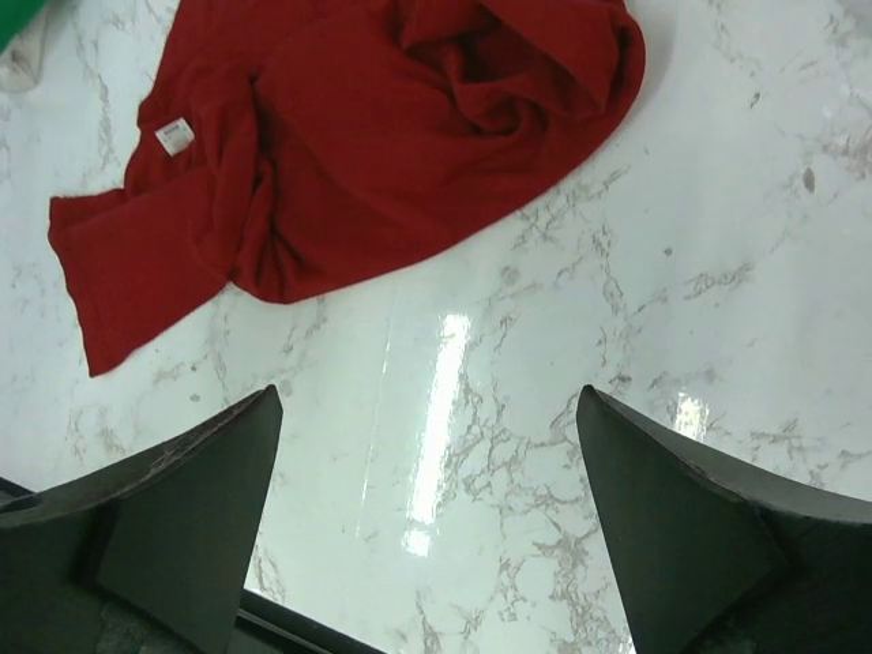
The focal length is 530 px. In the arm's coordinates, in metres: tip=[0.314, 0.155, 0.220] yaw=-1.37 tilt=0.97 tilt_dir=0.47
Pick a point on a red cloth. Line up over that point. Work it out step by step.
Red cloth: at (371, 130)
Going straight down, the gripper lands at: (547, 377)
Error right in the image ≈ -0.109 m
Error up in the image ≈ 0.165 m
Image right, in the arm's axes = (cos(yaw), sin(yaw)) = (cos(-1.37), sin(-1.37)) = (0.199, -0.980)
Image up, in the arm's axes = (-sin(yaw), cos(yaw)) = (0.980, 0.199)
Move = error right * image right + error up * image up = -0.109 * (0.199, -0.980) + 0.165 * (0.980, 0.199) = (0.140, 0.140) m
Target = tip + move = (0.314, 0.155) + (0.140, 0.140) = (0.454, 0.295) m
Distance to move = sqrt(0.140^2 + 0.140^2) = 0.198 m
Lined up to begin with (within 0.02 m)? 0.198 >= 0.02, so no
